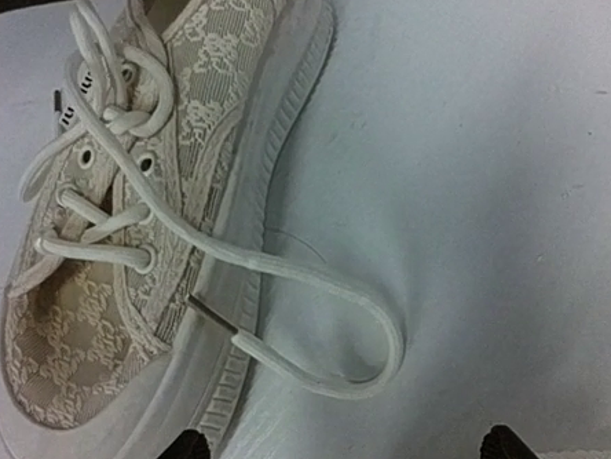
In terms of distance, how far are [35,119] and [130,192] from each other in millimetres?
152

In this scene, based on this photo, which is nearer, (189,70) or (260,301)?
(189,70)

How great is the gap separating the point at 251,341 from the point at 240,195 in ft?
0.162

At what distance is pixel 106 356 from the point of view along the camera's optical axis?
143 mm

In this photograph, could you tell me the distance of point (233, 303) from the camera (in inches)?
5.88

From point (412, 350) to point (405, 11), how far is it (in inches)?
6.21

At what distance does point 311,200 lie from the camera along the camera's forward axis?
0.614 feet

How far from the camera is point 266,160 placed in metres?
0.182

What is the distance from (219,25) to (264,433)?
14.2 cm

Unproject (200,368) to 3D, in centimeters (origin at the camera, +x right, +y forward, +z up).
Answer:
(-3.2, 13.6, -4.1)

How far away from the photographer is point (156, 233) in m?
0.140

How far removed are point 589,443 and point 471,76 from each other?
0.156 metres

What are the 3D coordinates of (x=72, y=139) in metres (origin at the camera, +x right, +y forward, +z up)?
(-0.085, 0.156, 0.031)

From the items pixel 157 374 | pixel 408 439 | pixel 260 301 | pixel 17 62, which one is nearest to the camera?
pixel 157 374

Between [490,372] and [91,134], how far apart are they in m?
0.158

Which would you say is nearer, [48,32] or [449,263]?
[449,263]

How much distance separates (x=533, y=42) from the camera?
19.0 centimetres

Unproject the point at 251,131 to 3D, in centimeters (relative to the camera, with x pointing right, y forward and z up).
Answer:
(-1.9, 15.8, 3.3)

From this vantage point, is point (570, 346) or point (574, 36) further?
point (574, 36)

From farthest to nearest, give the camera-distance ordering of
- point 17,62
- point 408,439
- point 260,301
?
1. point 17,62
2. point 260,301
3. point 408,439

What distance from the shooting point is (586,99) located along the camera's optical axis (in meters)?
0.175

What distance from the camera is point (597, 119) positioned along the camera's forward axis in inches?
6.73

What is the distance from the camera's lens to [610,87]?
0.573 ft
